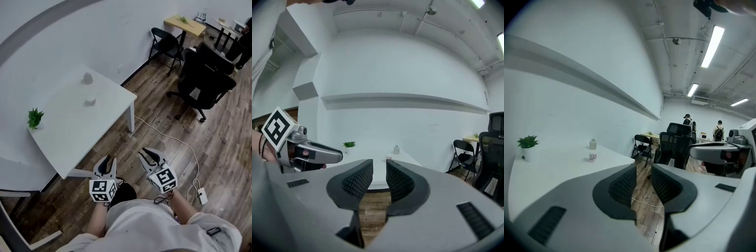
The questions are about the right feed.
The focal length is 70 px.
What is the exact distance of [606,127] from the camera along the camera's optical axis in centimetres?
112.6

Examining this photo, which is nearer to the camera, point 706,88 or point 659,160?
point 659,160

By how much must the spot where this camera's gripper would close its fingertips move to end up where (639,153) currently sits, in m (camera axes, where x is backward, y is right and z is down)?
(-2.201, 0.252, 0.849)

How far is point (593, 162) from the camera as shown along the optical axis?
0.52 m

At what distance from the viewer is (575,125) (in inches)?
28.90

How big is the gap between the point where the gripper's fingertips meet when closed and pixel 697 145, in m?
0.11

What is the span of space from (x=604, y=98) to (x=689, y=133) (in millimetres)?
1295

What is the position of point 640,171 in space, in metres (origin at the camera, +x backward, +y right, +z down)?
(-1.548, 0.205, 1.056)

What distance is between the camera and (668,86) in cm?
319.2

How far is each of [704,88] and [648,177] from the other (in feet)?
15.44

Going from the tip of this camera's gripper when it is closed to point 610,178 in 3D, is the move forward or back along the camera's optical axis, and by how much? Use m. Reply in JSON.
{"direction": "back", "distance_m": 0.035}

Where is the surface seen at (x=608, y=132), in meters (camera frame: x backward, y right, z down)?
(-1.173, -0.338, 0.096)

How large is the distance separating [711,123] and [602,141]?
554.0 cm

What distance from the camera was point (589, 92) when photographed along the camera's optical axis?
80.3 centimetres

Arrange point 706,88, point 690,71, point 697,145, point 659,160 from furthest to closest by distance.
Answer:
point 706,88 > point 690,71 > point 659,160 > point 697,145

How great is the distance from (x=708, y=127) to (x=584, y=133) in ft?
18.34

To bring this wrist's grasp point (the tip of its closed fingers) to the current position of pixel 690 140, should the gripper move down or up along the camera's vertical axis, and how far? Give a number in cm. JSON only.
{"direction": "down", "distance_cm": 14.6}

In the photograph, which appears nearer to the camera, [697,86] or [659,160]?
[659,160]

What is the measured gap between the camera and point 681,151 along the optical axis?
900 millimetres

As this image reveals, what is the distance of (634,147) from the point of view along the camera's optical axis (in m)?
2.04

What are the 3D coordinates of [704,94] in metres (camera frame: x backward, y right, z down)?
(-2.817, 4.257, -1.890)

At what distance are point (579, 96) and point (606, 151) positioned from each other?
64.3 cm

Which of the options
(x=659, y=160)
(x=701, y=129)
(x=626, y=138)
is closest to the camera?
(x=659, y=160)

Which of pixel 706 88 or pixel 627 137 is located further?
pixel 706 88

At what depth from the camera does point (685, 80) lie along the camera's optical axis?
252.8cm

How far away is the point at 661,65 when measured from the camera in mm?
2052

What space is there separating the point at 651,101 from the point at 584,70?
204.5 cm
